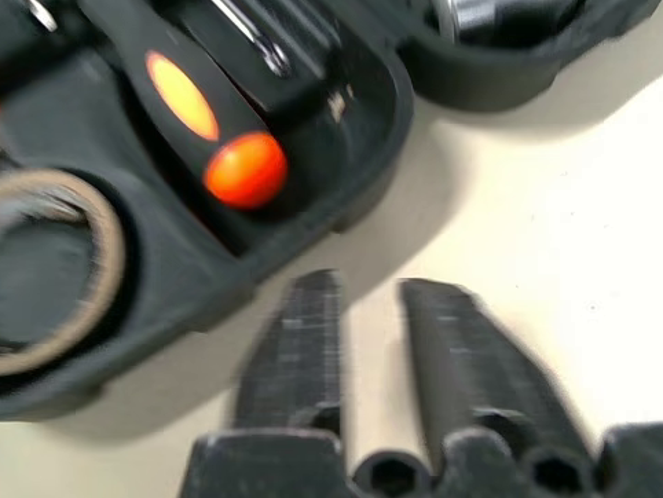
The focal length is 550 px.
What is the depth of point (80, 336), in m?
0.121
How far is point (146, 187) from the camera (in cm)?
13.8
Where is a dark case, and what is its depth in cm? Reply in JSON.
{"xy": [347, 10], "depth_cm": 15.0}
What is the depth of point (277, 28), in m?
0.160
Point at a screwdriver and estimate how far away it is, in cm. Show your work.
Location: (197, 109)
Edges: (138, 98), (199, 48)
Size in pixels = √((199 − 138)² + (98 − 48)²) = 79 px
Physical size ≈ 2.2 cm
Distance from the camera = focal length × physical size / size in pixels = 550 × 2.2 / 79 = 15.3 cm
